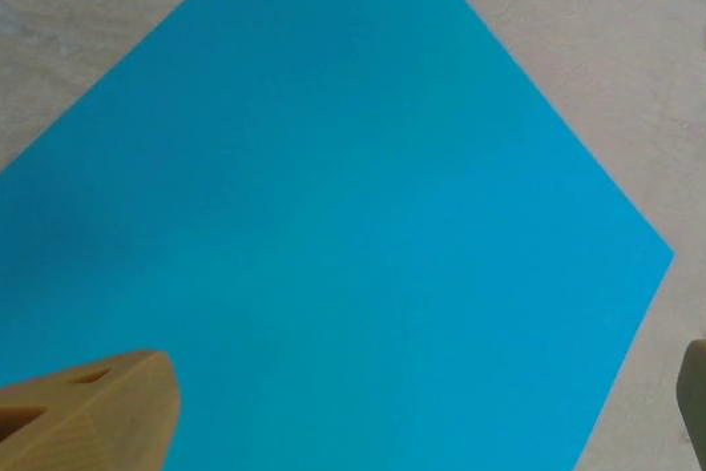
can u tell if the blue paper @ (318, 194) is left or right of gripper
Reply in plain English.
With respect to the fingers, the blue paper is located on the left.
how much further forward from the fingertips to the blue paper
Round it. Reply in plain English.
Looking down the gripper's axis, the fingertips are behind the blue paper by 0.06 meters.
